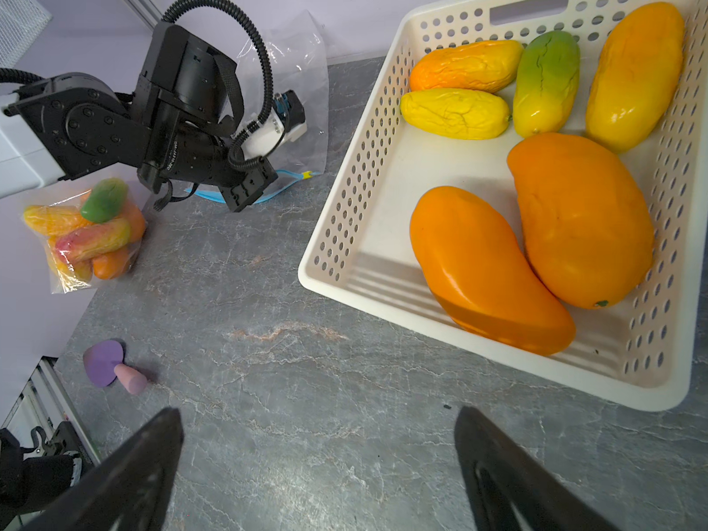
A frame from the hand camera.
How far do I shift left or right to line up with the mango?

Roughly 12.7 centimetres to the right.

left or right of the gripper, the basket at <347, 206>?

That's right.

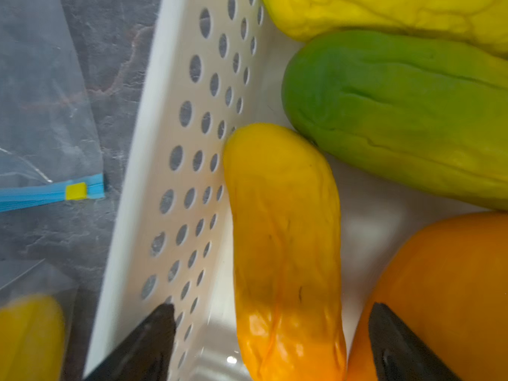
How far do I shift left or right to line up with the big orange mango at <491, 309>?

Roughly 7.0 centimetres to the right.

